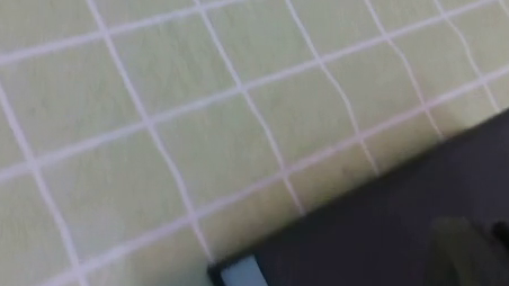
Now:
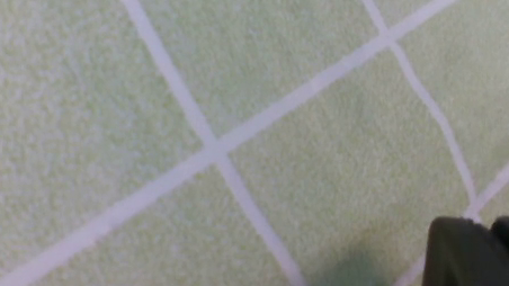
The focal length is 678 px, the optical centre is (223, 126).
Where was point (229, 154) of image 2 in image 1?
[152, 128]
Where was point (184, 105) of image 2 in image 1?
[134, 107]
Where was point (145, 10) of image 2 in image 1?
[121, 70]
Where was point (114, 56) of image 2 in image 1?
[106, 86]
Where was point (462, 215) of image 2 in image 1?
[274, 174]
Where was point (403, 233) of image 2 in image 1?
[238, 175]
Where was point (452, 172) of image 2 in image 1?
[270, 154]
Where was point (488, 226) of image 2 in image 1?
on the gripper
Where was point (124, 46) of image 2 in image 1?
[111, 83]
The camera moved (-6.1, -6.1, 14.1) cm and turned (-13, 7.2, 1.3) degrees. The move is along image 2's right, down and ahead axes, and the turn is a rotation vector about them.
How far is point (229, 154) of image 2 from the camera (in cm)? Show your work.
Match in image 1: (152, 128)
Lens distortion: small
Corrected for the turn = (152, 128) rotated by (13, -7.2, -1.3) degrees = (59, -28)
Parallax in y = -28 - 154 = -182 px
Pixels from centre = -28 - 126 = -154 px
Depth = (focal length * move down - pixels from centre * move ahead) / parallax = (678 * (-6.1) - (-154) * 14.1) / (-182) = (-4135.8 - (-2171.4)) / (-182) = -1964.4 / (-182) = 10.8 cm
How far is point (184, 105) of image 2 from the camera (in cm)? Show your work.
Match in image 1: (134, 107)
Lens distortion: small
Corrected for the turn = (134, 107) rotated by (13, -7.2, -1.3) degrees = (38, -50)
Parallax in y = -50 - 105 = -155 px
Pixels from centre = -50 - 126 = -176 px
Depth = (focal length * move down - pixels from centre * move ahead) / parallax = (678 * (-6.1) - (-176) * 14.1) / (-155) = (-4135.8 - (-2481.6)) / (-155) = -1654.2 / (-155) = 10.7 cm
